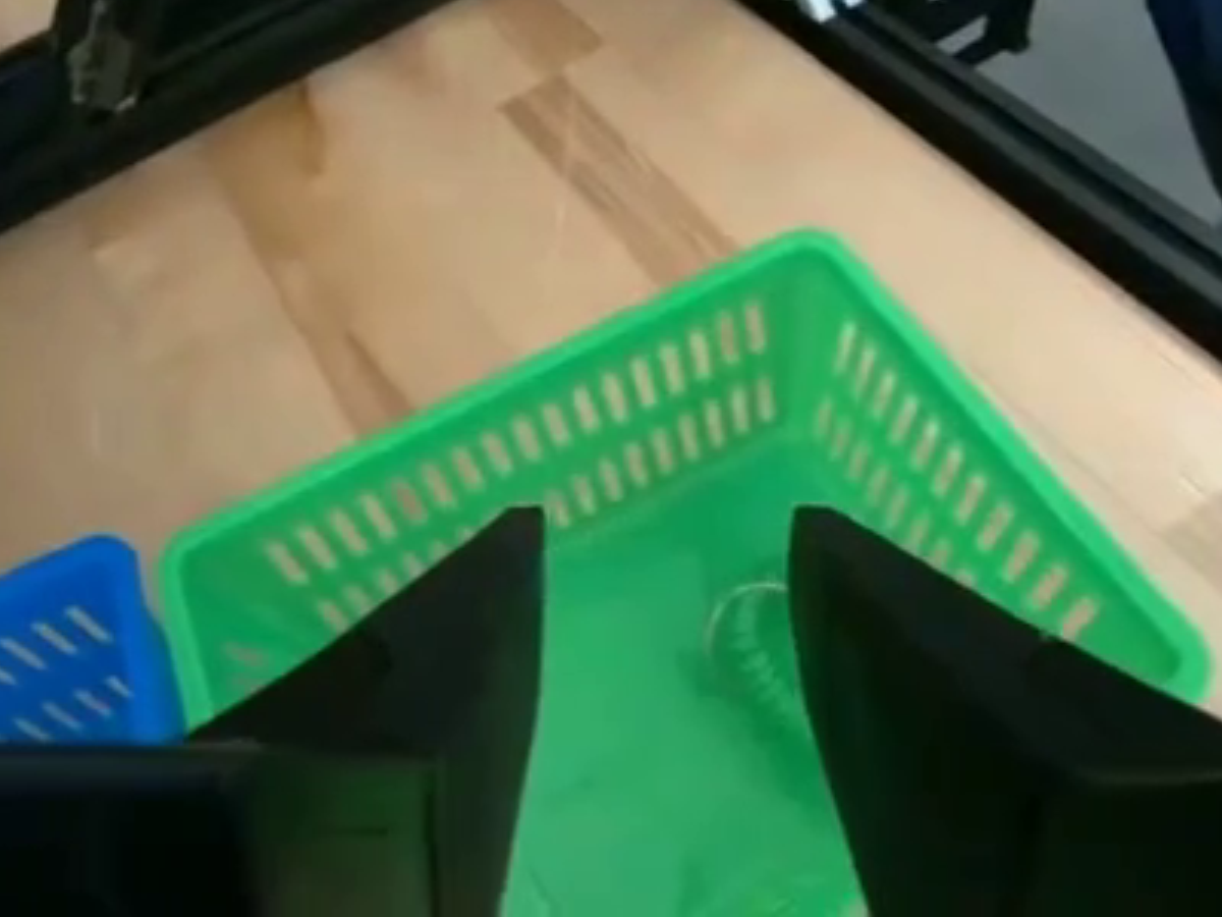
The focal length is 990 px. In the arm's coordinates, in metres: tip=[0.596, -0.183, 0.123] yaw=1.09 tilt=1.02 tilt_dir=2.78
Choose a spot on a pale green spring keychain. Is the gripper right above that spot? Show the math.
Pale green spring keychain: at (750, 649)
Going straight down, the gripper lands at: (743, 814)
Gap right in the picture ≈ 0.004 m
Gap up in the picture ≈ 0.033 m
Picture right, in the arm's axes = (cos(yaw), sin(yaw)) = (cos(1.09), sin(1.09)) = (0.462, 0.887)
Picture up, in the arm's axes = (-sin(yaw), cos(yaw)) = (-0.887, 0.462)
Move = gap right × picture right + gap up × picture up = 0.004 × (0.462, 0.887) + 0.033 × (-0.887, 0.462) = (-0.027, 0.019) m
Target = tip + move = (0.596, -0.183) + (-0.027, 0.019) = (0.569, -0.164) m
Distance to move = √((-0.027)² + 0.019²) = 0.033 m
Lined up (within 0.02 m)? 0.033 ≥ 0.02, so no
